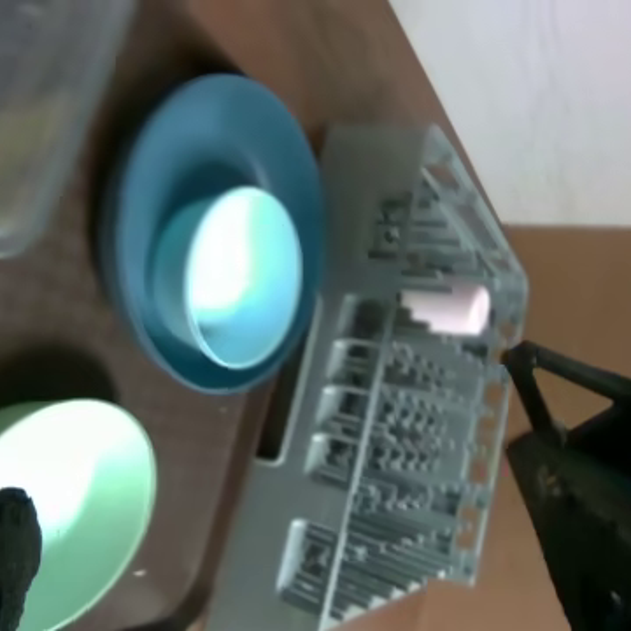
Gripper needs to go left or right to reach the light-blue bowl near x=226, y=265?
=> Left.
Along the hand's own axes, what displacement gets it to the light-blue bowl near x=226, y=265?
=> 4.5 centimetres to the left / 7.9 centimetres down / 32.3 centimetres forward.
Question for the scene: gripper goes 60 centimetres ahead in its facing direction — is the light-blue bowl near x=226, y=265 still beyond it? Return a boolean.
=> False
